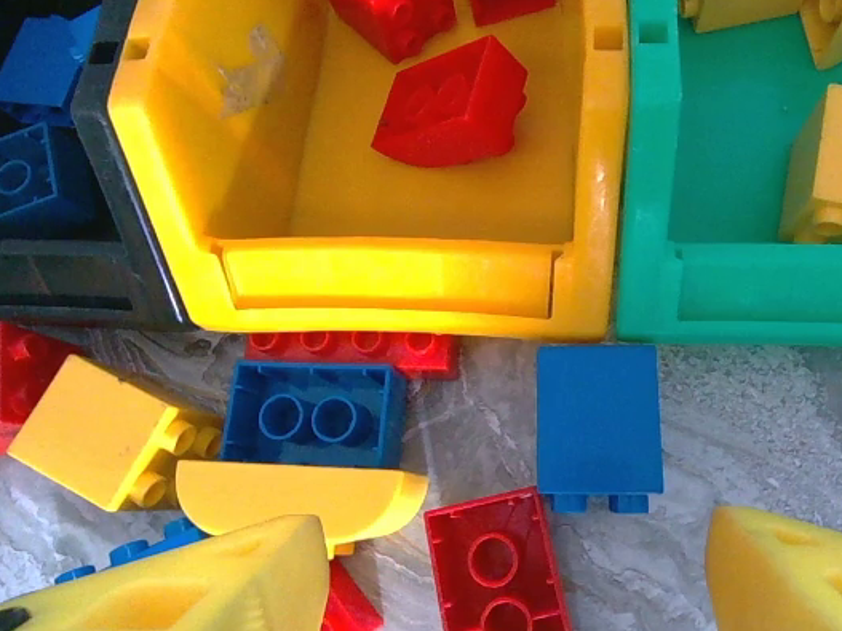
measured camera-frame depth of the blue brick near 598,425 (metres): 0.161
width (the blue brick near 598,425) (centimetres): 3.1
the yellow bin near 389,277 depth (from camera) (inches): 6.7
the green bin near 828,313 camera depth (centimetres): 15.9
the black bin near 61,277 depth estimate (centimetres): 18.2
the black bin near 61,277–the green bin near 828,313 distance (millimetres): 215
